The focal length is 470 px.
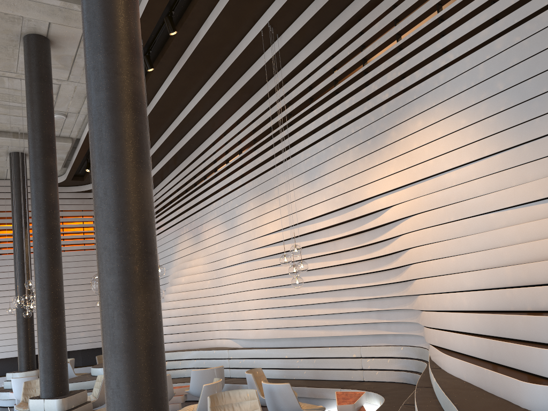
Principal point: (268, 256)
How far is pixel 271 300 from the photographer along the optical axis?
8300mm

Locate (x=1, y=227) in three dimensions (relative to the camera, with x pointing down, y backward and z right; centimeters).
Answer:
(-85, -1396, -790)

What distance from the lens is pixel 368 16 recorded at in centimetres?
593

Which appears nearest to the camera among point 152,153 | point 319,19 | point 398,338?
point 319,19

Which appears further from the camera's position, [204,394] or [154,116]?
[154,116]

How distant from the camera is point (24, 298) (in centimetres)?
1004

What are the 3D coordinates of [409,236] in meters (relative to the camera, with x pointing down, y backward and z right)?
(-0.23, -5.44, 1.62)

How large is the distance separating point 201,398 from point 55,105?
706 centimetres

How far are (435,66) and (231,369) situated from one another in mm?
6262

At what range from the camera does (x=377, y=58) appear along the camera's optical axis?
577 centimetres

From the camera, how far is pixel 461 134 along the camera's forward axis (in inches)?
188

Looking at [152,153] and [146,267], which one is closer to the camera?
[146,267]

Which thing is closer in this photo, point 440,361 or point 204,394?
point 440,361

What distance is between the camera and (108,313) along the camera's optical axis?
2.82 metres

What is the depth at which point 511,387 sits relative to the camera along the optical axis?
116 inches

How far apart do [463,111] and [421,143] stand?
0.57 meters

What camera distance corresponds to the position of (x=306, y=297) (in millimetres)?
7712

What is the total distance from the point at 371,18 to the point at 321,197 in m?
2.36

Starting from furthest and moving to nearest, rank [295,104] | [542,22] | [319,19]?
[295,104], [319,19], [542,22]

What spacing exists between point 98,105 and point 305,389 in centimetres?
551

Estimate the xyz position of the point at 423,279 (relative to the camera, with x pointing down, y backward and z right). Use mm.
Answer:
(255, -5206, 1705)

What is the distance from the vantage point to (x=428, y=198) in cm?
514

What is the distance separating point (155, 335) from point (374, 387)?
457 centimetres
